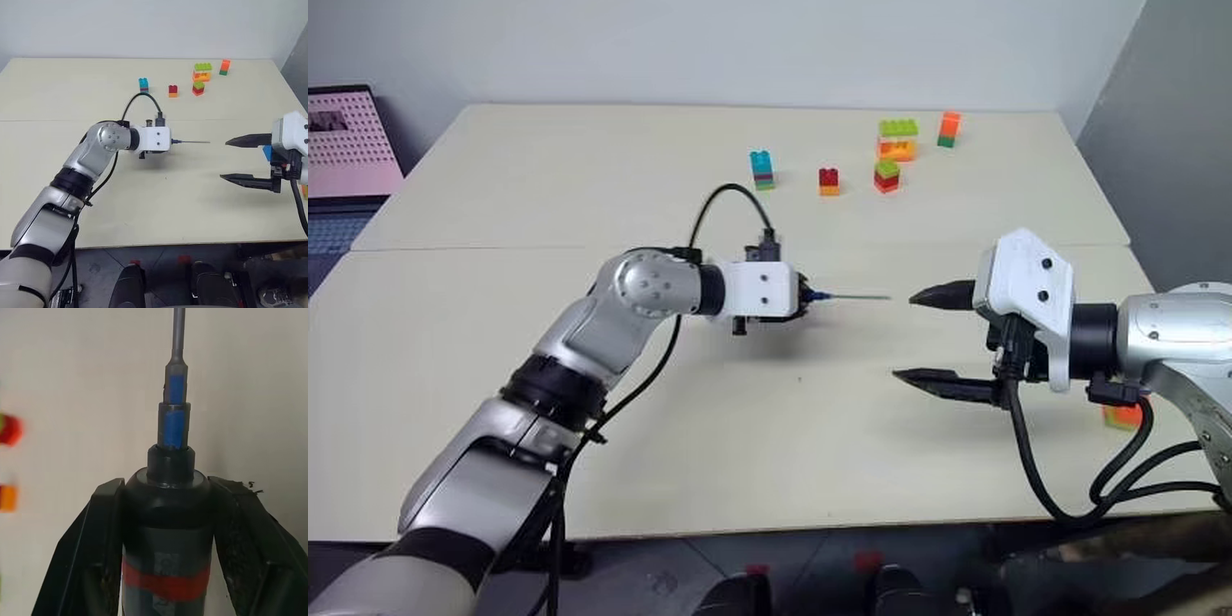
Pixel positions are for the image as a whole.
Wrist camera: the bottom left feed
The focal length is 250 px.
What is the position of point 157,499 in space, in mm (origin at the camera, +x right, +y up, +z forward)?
(1, -12, 81)

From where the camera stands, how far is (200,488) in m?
0.085

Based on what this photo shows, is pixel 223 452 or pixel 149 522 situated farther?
pixel 223 452

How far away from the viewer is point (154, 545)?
81mm

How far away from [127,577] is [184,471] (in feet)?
0.145

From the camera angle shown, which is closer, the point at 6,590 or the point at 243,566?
the point at 243,566

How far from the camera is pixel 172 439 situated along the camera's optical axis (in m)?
0.081

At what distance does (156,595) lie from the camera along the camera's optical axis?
0.085 meters

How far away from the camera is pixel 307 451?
13.0 centimetres

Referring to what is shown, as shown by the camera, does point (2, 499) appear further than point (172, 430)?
Yes

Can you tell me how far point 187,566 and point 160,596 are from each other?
14mm

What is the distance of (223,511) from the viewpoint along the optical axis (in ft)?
0.271

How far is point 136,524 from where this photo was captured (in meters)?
0.083

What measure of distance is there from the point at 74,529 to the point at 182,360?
5.9 centimetres

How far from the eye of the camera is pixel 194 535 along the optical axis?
0.081m

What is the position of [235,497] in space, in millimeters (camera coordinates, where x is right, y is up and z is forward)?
(24, -11, 77)

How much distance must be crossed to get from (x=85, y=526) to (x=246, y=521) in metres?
0.044
